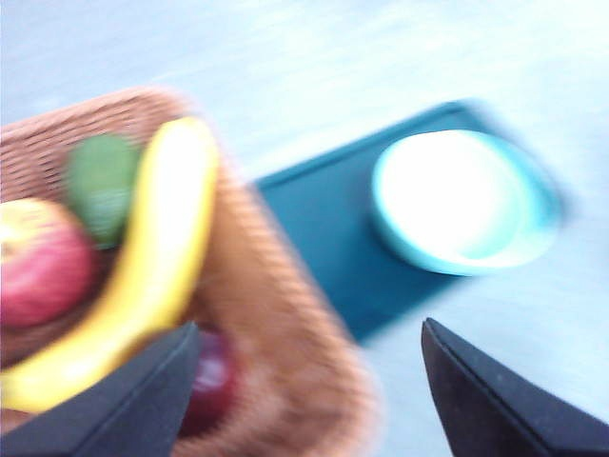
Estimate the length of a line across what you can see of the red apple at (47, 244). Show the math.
Physical size ≈ 6.9 cm
Edge pixels: (47, 201), (48, 320)
Size in pixels = √((48 - 47)² + (320 - 201)²) = 119 px
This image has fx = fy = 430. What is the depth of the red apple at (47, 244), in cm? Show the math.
Depth = focal length · physical size / size in pixels = 430 · 6.9 / 119 = 24.9 cm
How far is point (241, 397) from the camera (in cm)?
27.8
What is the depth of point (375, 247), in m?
0.357
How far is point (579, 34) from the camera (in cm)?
56.4
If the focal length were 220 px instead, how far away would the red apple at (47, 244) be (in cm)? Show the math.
Depth = focal length · physical size / size in pixels = 220 · 6.9 / 119 = 12.8 cm
